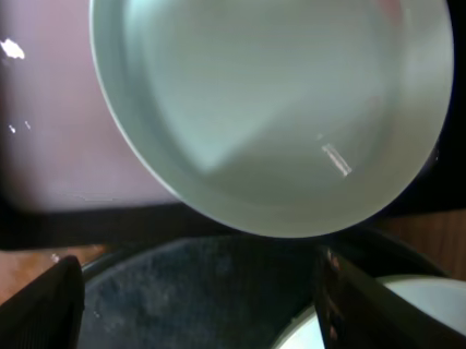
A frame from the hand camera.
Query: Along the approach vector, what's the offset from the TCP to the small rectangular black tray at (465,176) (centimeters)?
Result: 10.2 cm.
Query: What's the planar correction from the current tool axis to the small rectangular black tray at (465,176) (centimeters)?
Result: 15.5 cm right, 2.3 cm down.
